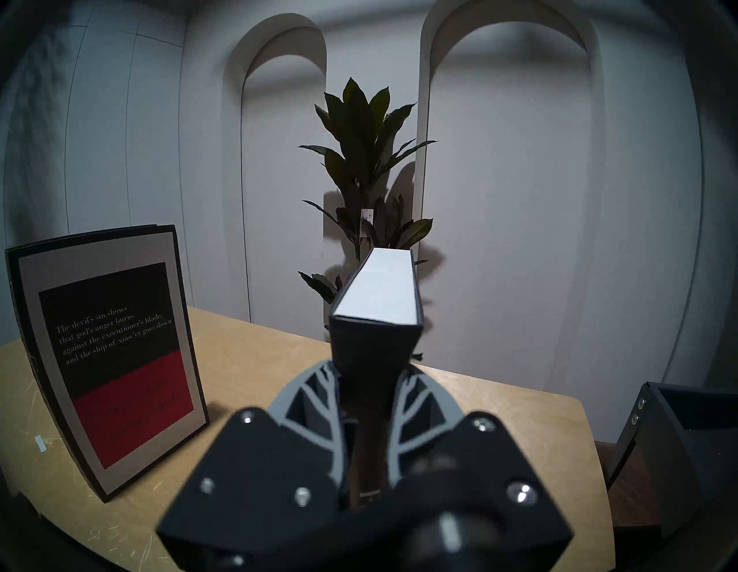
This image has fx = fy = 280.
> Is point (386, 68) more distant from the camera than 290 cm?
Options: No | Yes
No
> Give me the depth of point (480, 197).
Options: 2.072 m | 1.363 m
1.363 m
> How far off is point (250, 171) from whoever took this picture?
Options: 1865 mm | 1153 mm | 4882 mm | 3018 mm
1865 mm
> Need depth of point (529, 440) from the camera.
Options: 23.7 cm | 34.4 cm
34.4 cm
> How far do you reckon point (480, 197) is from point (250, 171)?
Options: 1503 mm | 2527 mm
1503 mm
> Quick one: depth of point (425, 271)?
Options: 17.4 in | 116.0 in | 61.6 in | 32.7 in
61.6 in
